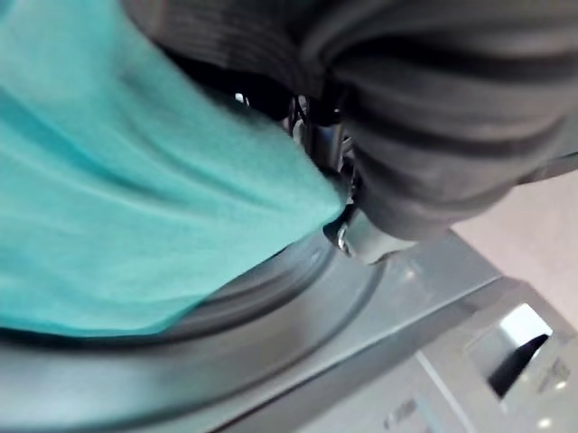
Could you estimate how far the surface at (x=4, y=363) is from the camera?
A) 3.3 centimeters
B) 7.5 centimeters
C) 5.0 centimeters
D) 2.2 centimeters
B
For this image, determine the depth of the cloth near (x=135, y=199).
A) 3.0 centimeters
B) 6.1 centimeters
B
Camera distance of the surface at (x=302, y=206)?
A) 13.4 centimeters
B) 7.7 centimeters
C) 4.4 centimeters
B
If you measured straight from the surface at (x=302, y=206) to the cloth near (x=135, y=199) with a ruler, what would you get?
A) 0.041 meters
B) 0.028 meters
A
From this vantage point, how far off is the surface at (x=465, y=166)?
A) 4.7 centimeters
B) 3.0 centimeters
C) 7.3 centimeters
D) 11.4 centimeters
A
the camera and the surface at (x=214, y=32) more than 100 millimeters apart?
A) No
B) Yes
A
